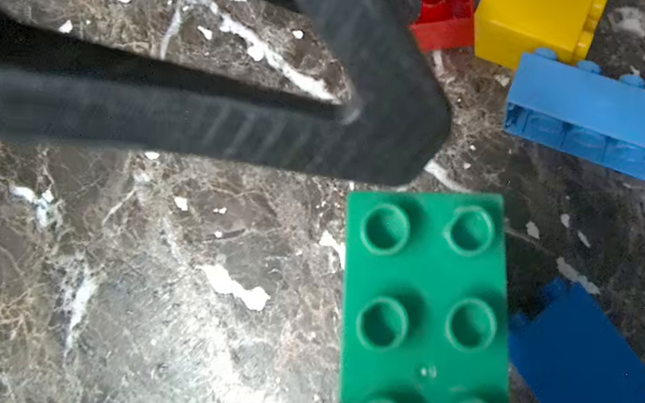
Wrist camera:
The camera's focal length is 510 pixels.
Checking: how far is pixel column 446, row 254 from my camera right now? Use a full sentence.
Pixel column 446, row 254 sits 9.4 centimeters from the camera.
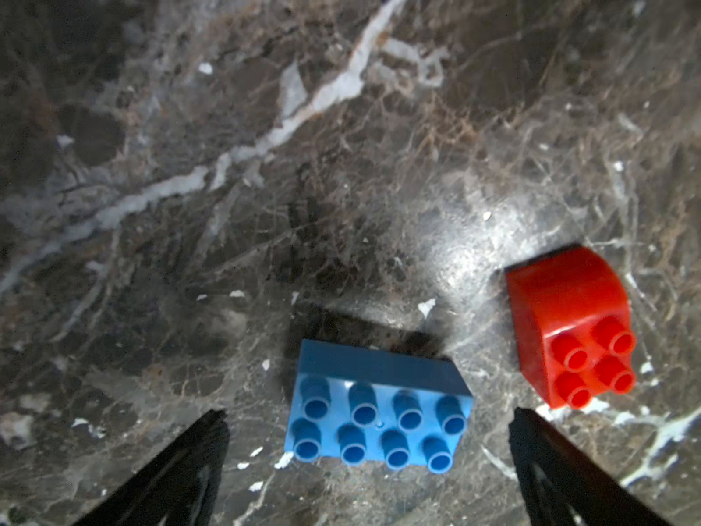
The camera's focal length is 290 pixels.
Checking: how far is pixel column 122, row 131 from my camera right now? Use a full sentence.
Pixel column 122, row 131 sits 9.0 centimeters from the camera.
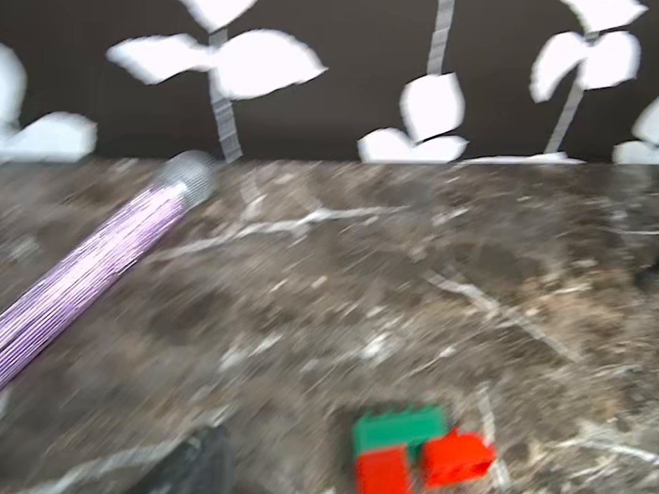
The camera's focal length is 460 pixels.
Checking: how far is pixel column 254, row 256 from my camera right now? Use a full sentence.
Pixel column 254, row 256 sits 48.8 centimeters from the camera.
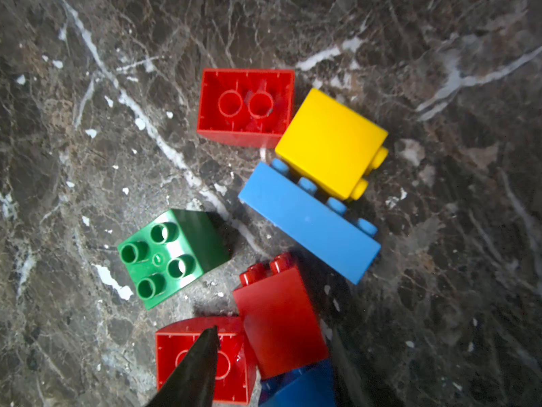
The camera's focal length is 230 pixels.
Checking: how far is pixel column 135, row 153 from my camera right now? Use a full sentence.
Pixel column 135, row 153 sits 14.8 centimeters from the camera.
